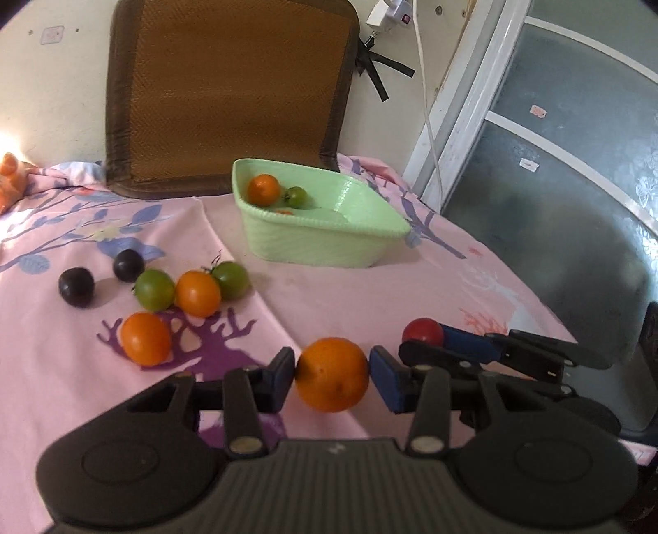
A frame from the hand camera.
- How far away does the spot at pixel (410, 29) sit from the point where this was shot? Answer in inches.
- Close to 17.1 in.
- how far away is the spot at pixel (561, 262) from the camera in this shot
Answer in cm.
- Close to 48.4 cm.
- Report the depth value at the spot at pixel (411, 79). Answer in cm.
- Roughly 52.7 cm from the viewpoint.
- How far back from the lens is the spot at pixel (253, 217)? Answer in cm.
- Roughly 23.2 cm.
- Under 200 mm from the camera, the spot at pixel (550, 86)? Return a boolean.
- False
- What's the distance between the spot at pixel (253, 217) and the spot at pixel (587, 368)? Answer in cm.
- Around 27.8 cm.
